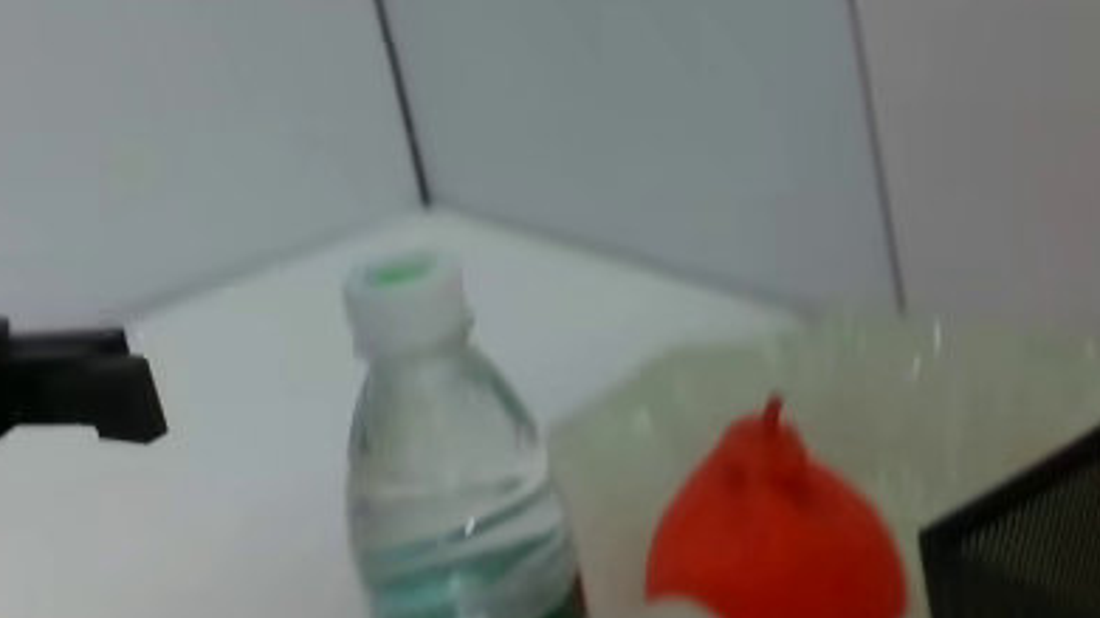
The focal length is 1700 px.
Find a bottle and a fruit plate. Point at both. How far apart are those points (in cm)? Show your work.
Bottle: pixel (461, 568), depth ≈ 44.8 cm
Fruit plate: pixel (968, 385), depth ≈ 62.1 cm
Difference in the image plane ≈ 18.3 cm
Depth difference = 62.1 − 44.8 = 17.3 cm
Straight-line distance = √(difference in the image plane² + depth difference²) = √(18.3² + 17.3²) = 25.2 cm
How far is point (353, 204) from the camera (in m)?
1.064
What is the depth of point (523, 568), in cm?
45.1
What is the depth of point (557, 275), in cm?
92.4
